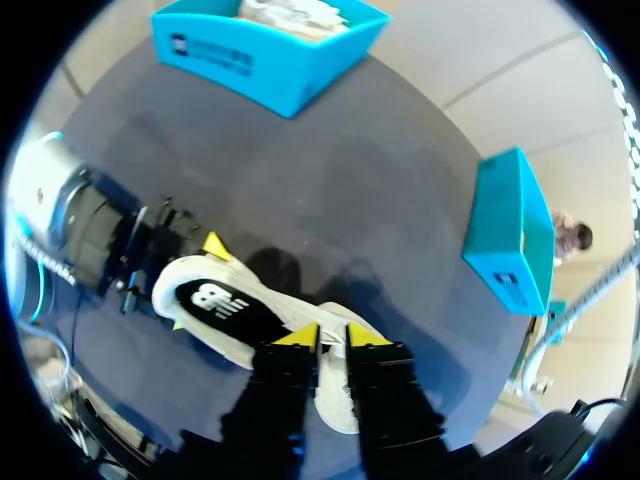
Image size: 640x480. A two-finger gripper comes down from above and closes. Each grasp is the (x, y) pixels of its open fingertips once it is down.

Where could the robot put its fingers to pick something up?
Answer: [[172, 243], [195, 208]]

